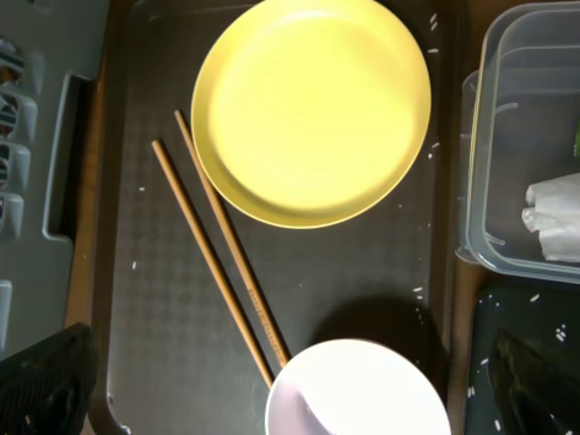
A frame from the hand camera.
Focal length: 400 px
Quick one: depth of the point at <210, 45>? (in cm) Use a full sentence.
The z-distance from the camera to the point at <210, 45> is 34.5 cm.
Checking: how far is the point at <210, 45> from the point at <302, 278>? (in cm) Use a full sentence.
The segment joining the point at <210, 45> and the point at <302, 278> has a length of 21.5 cm.
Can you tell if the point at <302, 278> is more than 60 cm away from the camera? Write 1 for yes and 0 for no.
0
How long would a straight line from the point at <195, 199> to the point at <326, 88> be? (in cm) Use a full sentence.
The distance separating the point at <195, 199> and the point at <326, 88> is roughly 14.2 cm.
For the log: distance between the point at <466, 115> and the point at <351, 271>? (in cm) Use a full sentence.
The Euclidean distance from the point at <466, 115> to the point at <351, 271> measures 14.2 cm.
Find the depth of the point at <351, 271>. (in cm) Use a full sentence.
The point at <351, 271> has a depth from the camera of 30.6 cm.
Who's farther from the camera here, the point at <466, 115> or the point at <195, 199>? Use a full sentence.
Out of the point at <466, 115> and the point at <195, 199>, the one further from the camera is the point at <195, 199>.
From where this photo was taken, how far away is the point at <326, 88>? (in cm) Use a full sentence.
The range from the camera to the point at <326, 88> is 31.5 cm.
